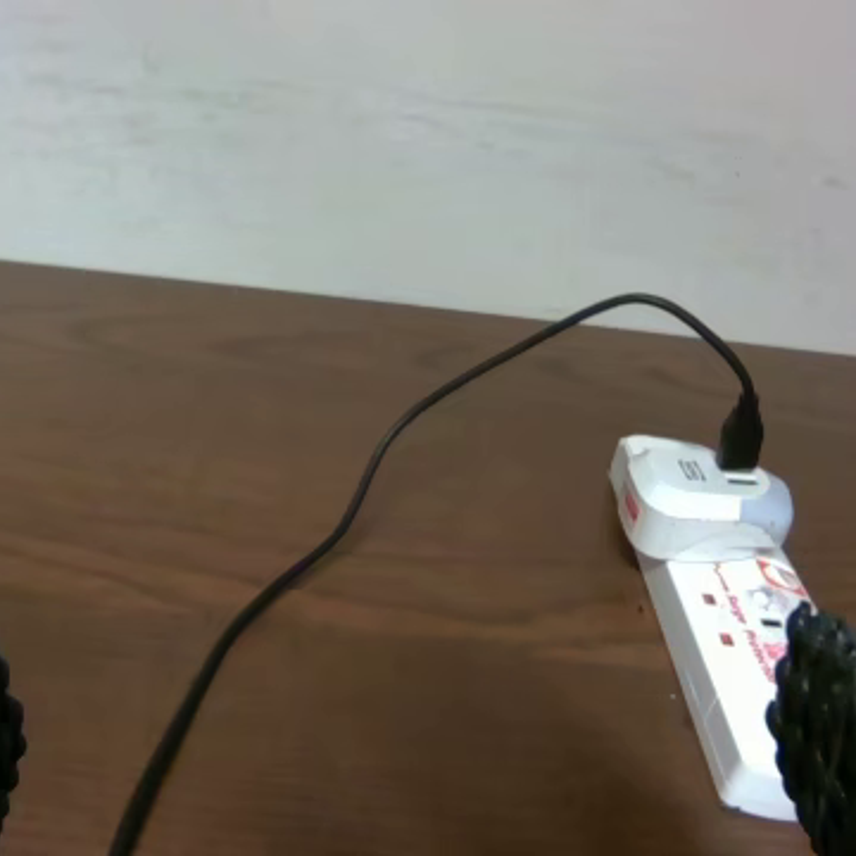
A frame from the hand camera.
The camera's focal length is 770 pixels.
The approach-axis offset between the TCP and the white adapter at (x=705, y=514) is 8.2 in.
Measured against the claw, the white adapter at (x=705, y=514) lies right.
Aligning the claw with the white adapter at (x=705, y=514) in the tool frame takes 5.3 in right and 3.9 in down.
